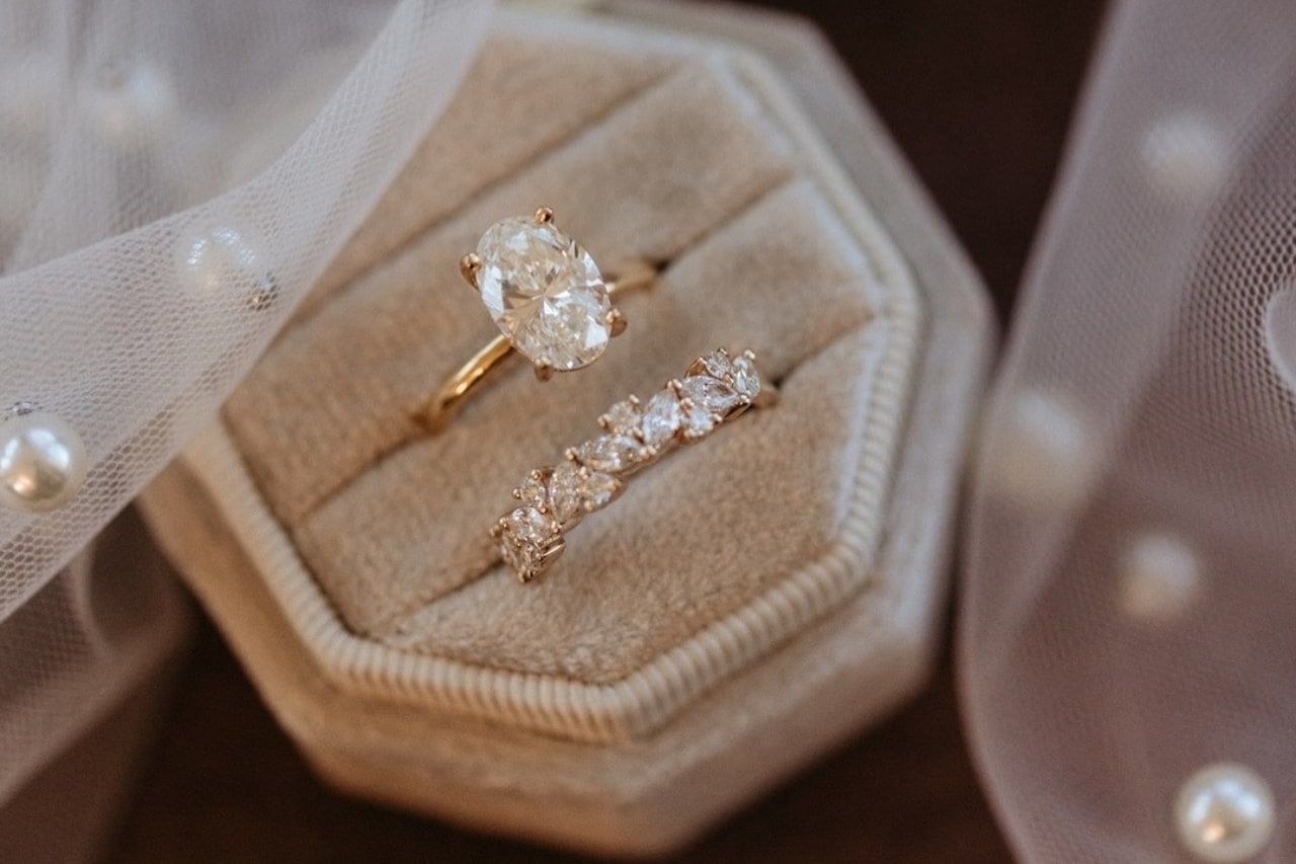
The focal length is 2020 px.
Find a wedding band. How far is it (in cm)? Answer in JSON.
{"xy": [624, 457], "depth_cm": 12.3}
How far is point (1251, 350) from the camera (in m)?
0.122
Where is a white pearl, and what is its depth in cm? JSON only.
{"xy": [1041, 452], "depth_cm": 13.9}
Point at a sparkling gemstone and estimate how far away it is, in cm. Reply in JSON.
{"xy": [545, 292], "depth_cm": 12.2}
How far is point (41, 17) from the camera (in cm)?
12.6
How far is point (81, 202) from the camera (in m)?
0.126
